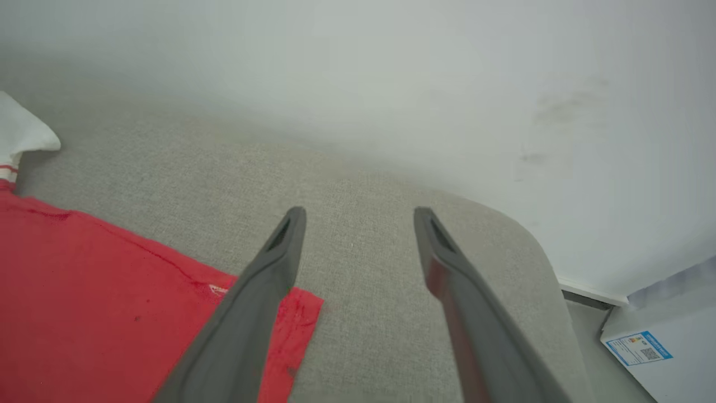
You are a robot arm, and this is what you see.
Question: How far into the scene is point 575,156, counting from the camera?
Answer: 45.1 cm.

Question: Which sits closer to the camera, point 118,93 or point 645,193, in this frame?
Answer: Point 118,93.

Question: Camera distance of point 179,87?
Answer: 50.5 cm.

Question: What's the distance from my viewpoint to point 111,228?
Answer: 21.6 cm.

Question: In this image, is point 643,120 over 100 cm away from the camera? Yes or no?
Answer: No.

